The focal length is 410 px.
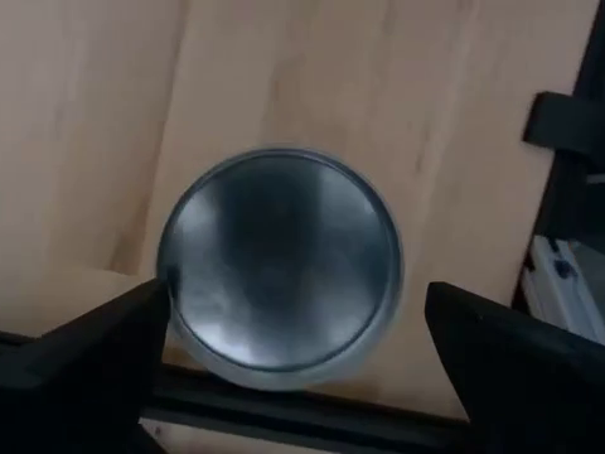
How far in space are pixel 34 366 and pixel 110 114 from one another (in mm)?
166

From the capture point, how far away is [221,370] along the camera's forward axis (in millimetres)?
113

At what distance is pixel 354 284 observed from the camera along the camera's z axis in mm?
114

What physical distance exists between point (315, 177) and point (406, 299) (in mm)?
135

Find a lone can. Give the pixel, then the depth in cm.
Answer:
[279,262], 11.1 cm

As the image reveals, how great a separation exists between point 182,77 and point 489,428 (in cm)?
18.6

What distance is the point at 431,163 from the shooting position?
21.6cm

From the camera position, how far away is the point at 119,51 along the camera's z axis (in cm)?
19.0

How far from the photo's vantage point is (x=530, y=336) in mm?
77

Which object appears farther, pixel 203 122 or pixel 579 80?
pixel 579 80

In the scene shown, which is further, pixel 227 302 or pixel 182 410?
pixel 182 410

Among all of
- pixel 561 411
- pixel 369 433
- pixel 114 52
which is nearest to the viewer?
pixel 561 411

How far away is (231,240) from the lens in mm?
109

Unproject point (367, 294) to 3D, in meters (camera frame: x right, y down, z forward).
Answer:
(0.018, 0.019, 0.114)

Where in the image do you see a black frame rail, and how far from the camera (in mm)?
(276, 423), 204 mm

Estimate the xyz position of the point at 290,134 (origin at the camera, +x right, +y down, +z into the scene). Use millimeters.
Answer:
(-6, -46, 205)

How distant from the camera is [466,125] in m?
0.22

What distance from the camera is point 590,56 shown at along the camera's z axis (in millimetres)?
218

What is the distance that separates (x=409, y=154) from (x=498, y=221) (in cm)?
6.0
